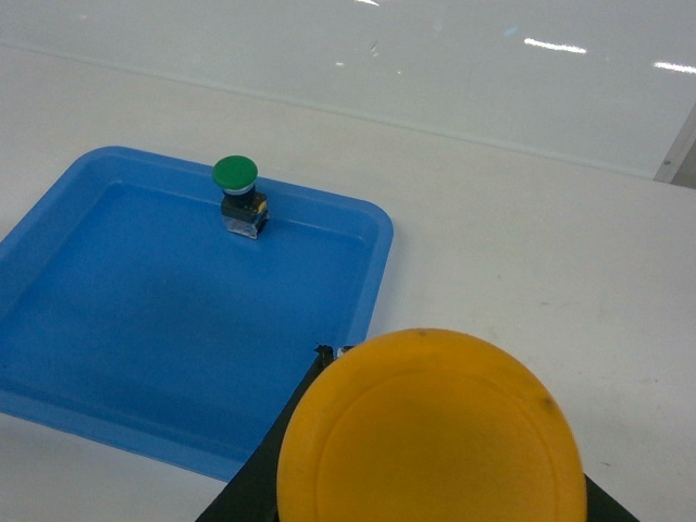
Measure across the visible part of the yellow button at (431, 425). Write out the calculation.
Actual size ≈ 4.3 cm
Opposite edges: (288, 425), (568, 425)
Size in pixels = 568 − 288 = 280 px
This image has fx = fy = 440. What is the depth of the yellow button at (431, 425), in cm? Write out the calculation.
Depth = focal length × actual size / size in pixels = 440 × 4.3 / 280 = 6.8 cm
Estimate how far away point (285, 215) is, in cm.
43.1
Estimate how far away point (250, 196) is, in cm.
38.2
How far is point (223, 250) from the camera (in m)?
0.412
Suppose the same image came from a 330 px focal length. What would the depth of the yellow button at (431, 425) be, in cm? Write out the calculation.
Depth = focal length × actual size / size in pixels = 330 × 4.3 / 280 = 5.1 cm
